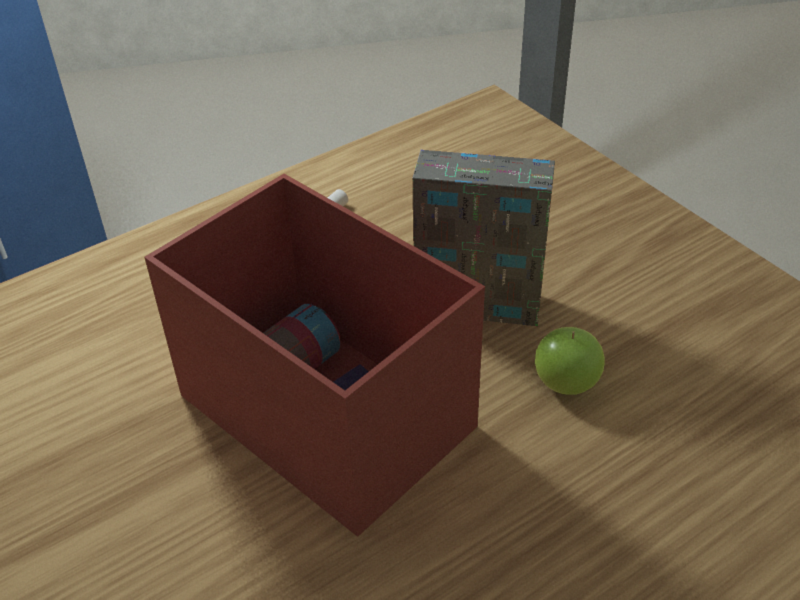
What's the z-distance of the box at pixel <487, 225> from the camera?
About 114cm.
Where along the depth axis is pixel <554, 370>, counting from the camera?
About 111cm.
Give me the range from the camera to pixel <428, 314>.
About 106cm.
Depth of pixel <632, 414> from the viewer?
About 113cm.
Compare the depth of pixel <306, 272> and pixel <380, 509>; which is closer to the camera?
Pixel <380, 509>.
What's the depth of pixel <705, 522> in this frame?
About 102cm.
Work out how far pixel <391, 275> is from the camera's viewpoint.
About 107cm.
